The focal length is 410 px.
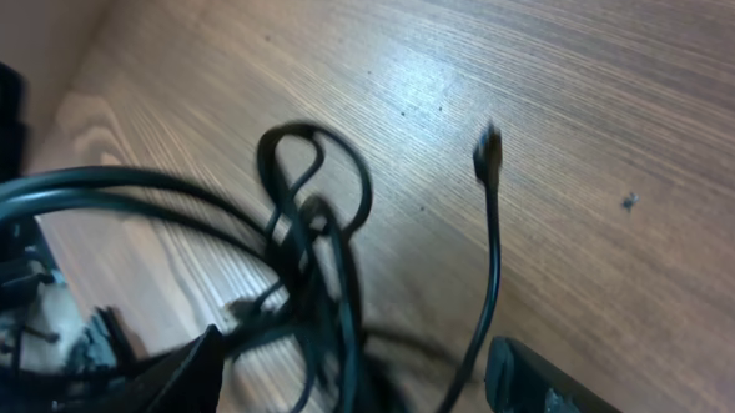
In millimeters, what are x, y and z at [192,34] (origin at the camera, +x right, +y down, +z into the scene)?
(-229, -226, 523)

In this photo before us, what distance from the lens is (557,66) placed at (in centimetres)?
29.3

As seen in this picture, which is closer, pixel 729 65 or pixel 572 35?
pixel 729 65

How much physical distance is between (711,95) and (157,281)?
1.748 ft

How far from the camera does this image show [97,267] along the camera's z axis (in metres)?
0.541

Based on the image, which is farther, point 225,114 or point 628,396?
point 225,114

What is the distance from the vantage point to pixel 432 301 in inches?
12.12

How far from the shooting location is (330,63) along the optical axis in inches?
15.65

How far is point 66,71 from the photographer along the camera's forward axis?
66.8 centimetres

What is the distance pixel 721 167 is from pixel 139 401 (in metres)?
0.304

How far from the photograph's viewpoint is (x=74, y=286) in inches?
22.20

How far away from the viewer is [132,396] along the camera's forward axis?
0.207 feet

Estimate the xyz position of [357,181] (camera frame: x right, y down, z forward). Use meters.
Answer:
(-0.009, -0.022, 0.358)

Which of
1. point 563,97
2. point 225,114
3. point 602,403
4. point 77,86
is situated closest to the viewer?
point 602,403

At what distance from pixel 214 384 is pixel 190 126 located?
462 mm

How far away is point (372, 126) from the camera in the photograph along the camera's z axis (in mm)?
361

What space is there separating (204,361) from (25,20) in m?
0.771

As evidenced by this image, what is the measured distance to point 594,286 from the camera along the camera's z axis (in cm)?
25.9

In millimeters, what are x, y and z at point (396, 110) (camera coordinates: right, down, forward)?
(25, -83, 352)

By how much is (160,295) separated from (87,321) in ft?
0.378

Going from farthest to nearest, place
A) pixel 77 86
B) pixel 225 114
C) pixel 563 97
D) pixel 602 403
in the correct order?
pixel 77 86, pixel 225 114, pixel 563 97, pixel 602 403

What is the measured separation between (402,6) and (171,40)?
352mm

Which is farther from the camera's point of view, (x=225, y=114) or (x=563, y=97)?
(x=225, y=114)
